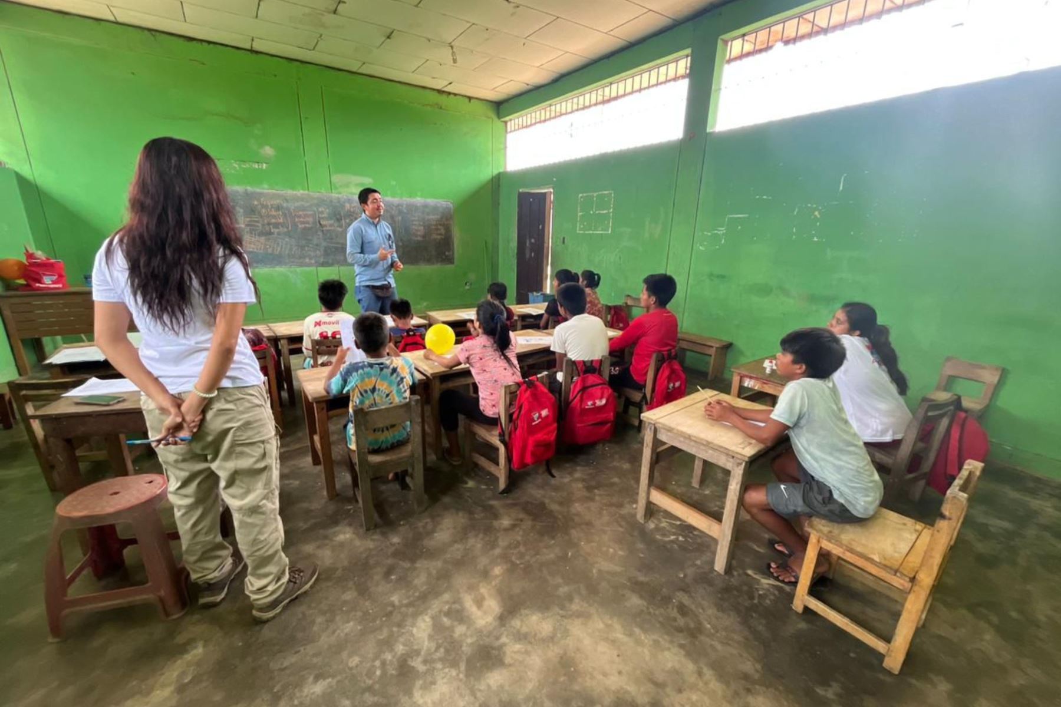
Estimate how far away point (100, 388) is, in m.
1.95
